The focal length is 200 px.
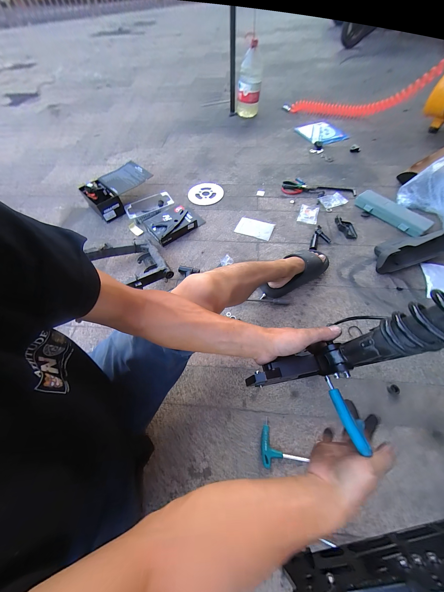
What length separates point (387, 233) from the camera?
78.4 centimetres

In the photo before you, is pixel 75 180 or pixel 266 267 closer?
pixel 266 267

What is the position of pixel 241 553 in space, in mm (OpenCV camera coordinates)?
(20, 257, 199)

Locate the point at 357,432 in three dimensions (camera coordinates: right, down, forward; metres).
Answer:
(0.180, 0.181, 0.265)

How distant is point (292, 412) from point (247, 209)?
2.597ft

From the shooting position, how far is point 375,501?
41.9 centimetres

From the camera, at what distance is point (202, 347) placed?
0.316 m

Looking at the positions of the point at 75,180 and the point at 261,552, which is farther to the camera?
the point at 75,180

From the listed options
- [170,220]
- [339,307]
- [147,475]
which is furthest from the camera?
[170,220]

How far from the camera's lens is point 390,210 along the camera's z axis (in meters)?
0.815

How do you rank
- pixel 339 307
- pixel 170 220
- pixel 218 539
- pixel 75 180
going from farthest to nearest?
1. pixel 75 180
2. pixel 170 220
3. pixel 339 307
4. pixel 218 539

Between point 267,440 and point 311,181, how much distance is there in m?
1.134

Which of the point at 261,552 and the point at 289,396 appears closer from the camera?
the point at 261,552

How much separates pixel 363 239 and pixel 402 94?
1.145 metres

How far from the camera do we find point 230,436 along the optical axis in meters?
0.487

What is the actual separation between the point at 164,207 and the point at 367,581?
3.325 feet

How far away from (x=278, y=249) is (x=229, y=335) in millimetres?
567

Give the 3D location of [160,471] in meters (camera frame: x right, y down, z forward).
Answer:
(-0.139, 0.400, 0.454)

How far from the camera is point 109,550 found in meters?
0.184

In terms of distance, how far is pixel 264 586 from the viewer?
0.368m

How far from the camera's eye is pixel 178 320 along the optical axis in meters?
0.301

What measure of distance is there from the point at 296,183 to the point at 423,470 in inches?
41.69

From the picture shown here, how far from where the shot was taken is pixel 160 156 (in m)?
1.096
